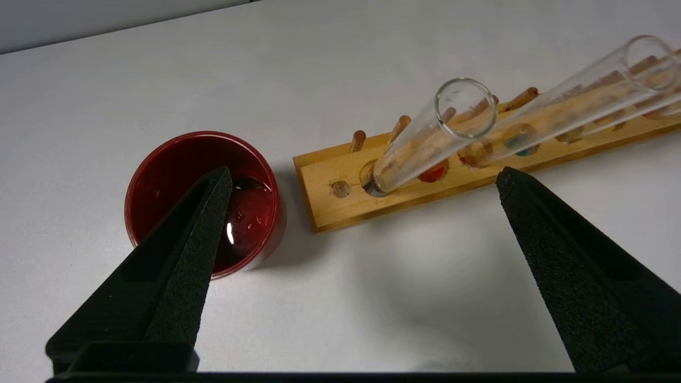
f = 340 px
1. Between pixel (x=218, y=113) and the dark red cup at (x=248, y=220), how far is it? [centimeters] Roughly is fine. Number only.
10
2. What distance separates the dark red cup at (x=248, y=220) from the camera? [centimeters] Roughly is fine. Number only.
26
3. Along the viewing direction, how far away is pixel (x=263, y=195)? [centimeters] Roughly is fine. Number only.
26
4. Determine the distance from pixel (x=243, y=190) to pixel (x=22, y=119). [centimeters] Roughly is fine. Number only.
20
